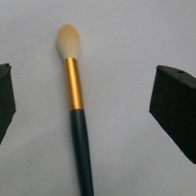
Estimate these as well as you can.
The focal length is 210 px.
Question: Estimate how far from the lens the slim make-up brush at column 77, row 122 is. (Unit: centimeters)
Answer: 16.6 centimeters

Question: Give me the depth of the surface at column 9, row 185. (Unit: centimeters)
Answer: 14.7 centimeters

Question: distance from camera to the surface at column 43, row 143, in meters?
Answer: 0.164 meters

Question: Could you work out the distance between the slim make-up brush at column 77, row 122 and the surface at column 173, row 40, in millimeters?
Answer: 144 millimeters

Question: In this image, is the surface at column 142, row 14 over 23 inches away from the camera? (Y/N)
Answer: N

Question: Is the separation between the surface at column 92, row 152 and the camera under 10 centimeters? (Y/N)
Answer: N

